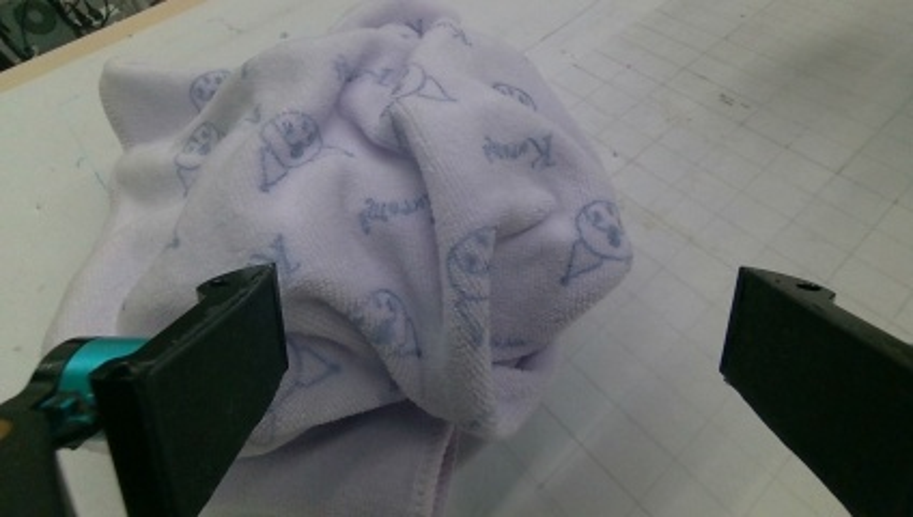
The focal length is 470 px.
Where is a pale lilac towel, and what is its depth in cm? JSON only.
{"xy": [410, 203], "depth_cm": 12.5}
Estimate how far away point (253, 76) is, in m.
0.146
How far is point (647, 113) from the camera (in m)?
0.248
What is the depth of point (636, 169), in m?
0.227
